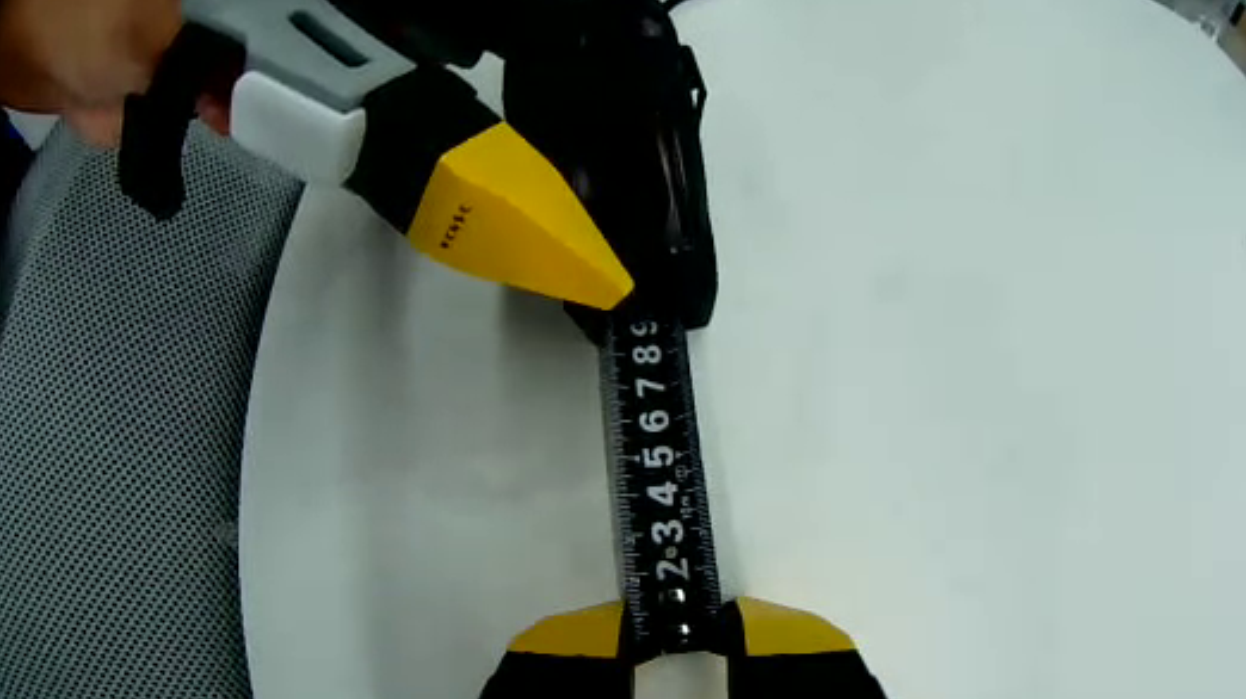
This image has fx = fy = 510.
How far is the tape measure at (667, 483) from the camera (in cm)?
12.9
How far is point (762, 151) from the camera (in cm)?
18.3
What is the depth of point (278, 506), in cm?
13.9
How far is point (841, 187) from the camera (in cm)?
17.4
